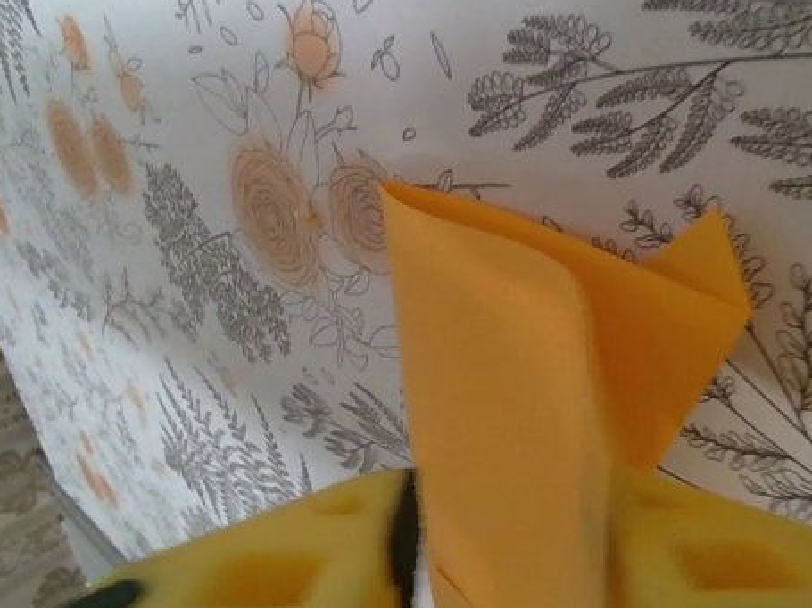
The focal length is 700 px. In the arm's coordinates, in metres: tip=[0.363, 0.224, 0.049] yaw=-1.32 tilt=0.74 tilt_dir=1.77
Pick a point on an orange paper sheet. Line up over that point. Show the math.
Orange paper sheet: pixel (561, 359)
Spot straight below the gripper: (610, 406)
Offset right in the picture ≈ -0.011 m
Offset up in the picture ≈ 0.004 m
Picture right, in the arm's axes = (cos(yaw), sin(yaw)) = (cos(-1.32), sin(-1.32)) = (0.248, -0.969)
Picture up, in the arm's axes = (-sin(yaw), cos(yaw)) = (0.969, 0.248)
Move = offset right · picture right + offset up · picture up = -0.011 · (0.248, -0.969) + 0.004 · (0.969, 0.248) = (0.001, 0.012) m
Goal = tip + move = (0.363, 0.224) + (0.001, 0.012) = (0.364, 0.236) m
Length of the move = √(0.001² + 0.012²) = 0.012 m
Lined up to begin with (within 0.02 m)? 0.012 < 0.02, so yes
